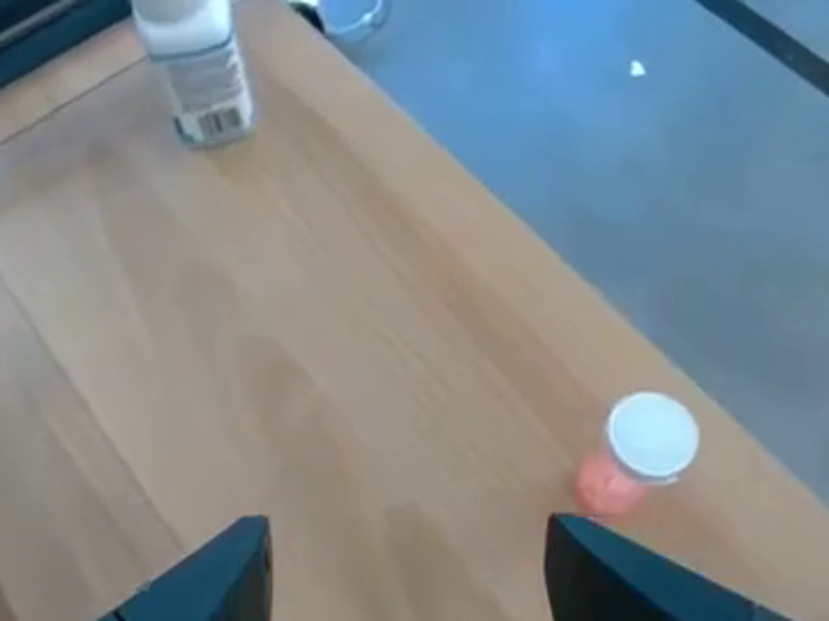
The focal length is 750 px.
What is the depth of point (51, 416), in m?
0.469
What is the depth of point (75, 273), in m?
0.330
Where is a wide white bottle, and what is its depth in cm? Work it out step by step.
Location: (188, 35)
Opposite edges: (163, 75), (241, 57)
Span in the image = √((241 − 163)² + (75 − 57)²) = 80 px
Actual span ≈ 3.4 cm
Depth = focal length × actual span / span in the image = 750 × 3.4 / 80 = 31.9 cm
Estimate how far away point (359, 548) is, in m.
0.278
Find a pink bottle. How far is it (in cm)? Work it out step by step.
Location: (645, 458)
Opposite edges: (606, 443), (672, 481)
Span in the image = √((672 − 606)² + (481 − 443)²) = 76 px
Actual span ≈ 2.1 cm
Depth = focal length × actual span / span in the image = 750 × 2.1 / 76 = 20.7 cm
